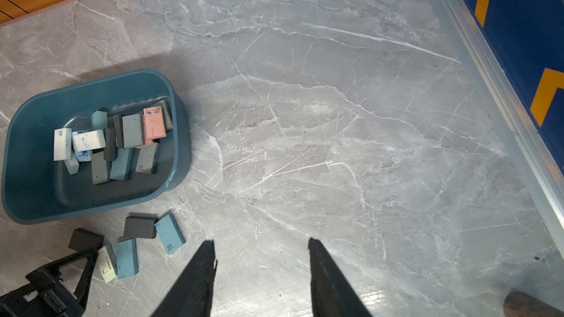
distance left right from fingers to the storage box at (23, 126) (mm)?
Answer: The TCP must translate sideways to align with the storage box at (23, 126), by 345 millimeters to the left.
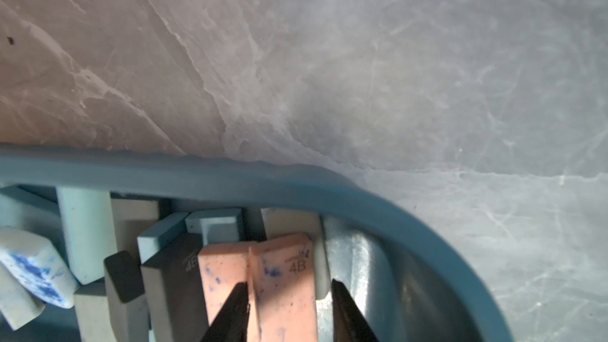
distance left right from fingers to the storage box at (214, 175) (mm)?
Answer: The TCP must translate sideways to align with the storage box at (214, 175), by 15 millimeters to the left.
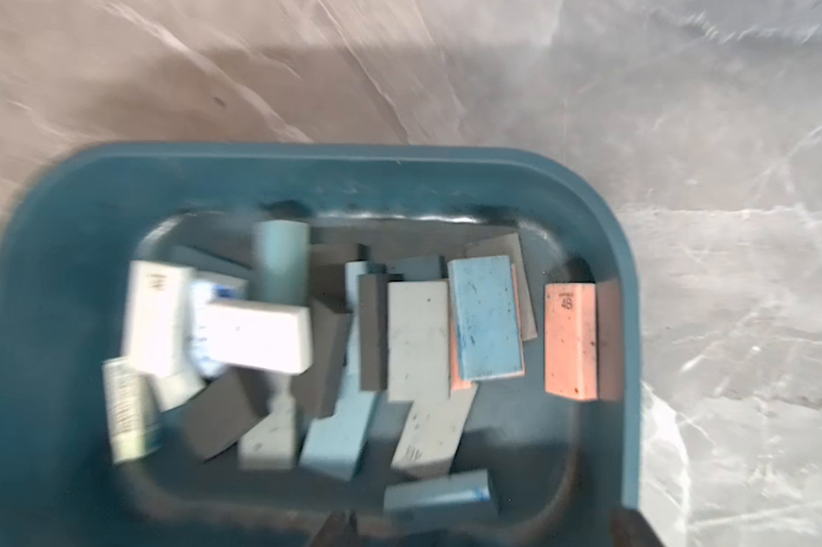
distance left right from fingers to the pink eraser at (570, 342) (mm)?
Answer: The TCP must translate sideways to align with the pink eraser at (570, 342), by 34 millimeters to the right.
